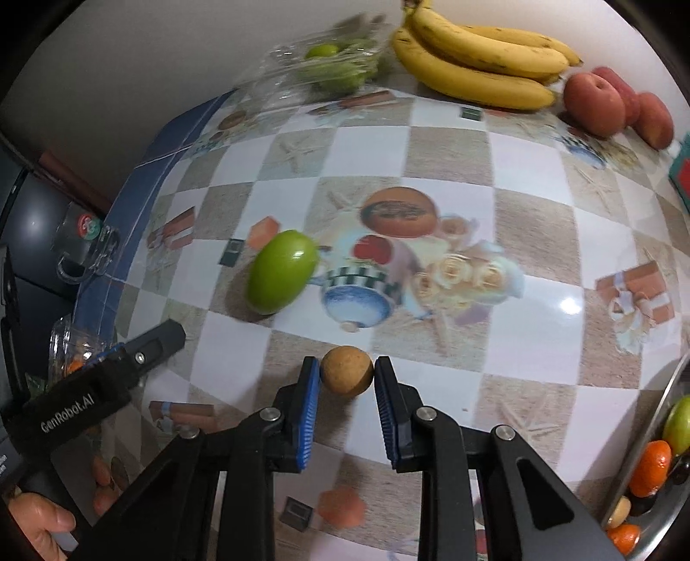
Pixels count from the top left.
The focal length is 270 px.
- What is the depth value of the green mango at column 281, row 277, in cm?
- Approximately 14.7 cm.
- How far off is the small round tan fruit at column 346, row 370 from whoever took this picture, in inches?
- It's about 4.7 in away.
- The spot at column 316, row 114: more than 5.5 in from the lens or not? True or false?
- True.
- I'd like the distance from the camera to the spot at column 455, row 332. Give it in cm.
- Estimated at 14.0 cm.
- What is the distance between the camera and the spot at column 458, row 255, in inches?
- The camera is 5.9 in from the spot at column 458, row 255.
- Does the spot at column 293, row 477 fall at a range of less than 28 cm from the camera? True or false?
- True.
